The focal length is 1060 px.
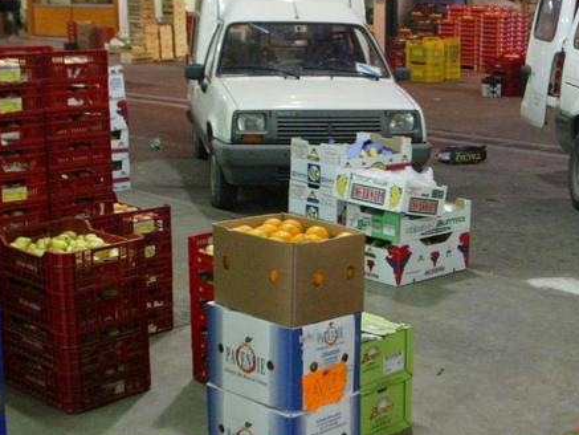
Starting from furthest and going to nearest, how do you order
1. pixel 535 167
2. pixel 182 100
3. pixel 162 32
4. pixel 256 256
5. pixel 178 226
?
pixel 162 32 → pixel 182 100 → pixel 535 167 → pixel 178 226 → pixel 256 256

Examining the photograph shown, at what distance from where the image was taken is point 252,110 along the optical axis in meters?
9.03

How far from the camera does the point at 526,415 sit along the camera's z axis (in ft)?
16.6

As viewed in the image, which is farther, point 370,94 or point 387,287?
point 370,94

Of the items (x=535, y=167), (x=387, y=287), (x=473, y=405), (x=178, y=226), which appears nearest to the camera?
(x=473, y=405)

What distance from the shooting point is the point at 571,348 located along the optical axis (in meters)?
5.98

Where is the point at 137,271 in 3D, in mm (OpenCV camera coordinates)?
(-740, 267, 5313)

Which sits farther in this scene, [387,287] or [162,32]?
[162,32]

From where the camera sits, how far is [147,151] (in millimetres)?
13367

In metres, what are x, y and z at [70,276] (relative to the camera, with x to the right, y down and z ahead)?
(-0.99, 0.27, 4.98)

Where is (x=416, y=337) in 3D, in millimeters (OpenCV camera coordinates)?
(754, 709, 6218)

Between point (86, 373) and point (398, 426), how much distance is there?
150 cm

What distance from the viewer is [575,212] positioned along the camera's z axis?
9.56 m

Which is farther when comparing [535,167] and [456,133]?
[456,133]

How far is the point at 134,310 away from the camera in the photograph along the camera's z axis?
531 centimetres

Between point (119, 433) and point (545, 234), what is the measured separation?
4.89 meters

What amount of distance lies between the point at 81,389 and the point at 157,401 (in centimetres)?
39

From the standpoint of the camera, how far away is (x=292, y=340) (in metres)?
4.08

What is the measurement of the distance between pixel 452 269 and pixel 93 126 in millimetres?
2722

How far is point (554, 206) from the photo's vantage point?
9.89 m

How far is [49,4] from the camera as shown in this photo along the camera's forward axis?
120 ft

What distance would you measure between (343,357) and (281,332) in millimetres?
348

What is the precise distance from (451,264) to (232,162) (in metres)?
2.35
